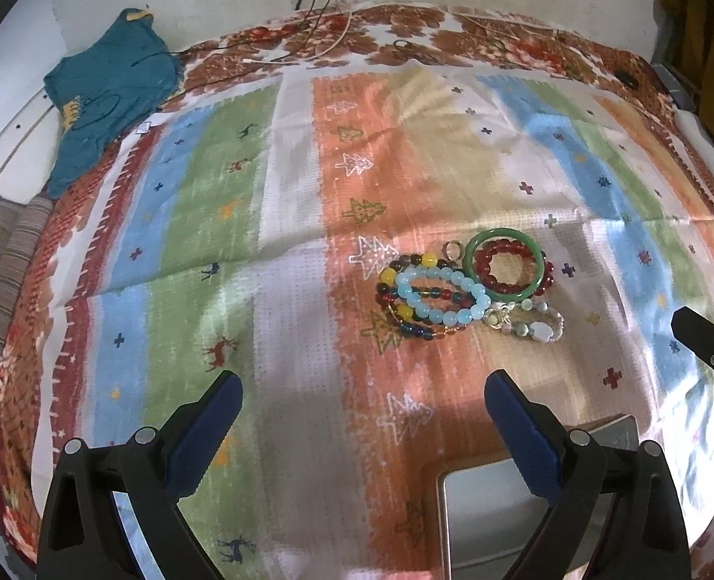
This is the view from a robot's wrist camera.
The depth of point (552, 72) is 0.483 m.
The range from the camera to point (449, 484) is 0.126 m.
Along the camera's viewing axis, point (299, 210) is 0.294 m out.
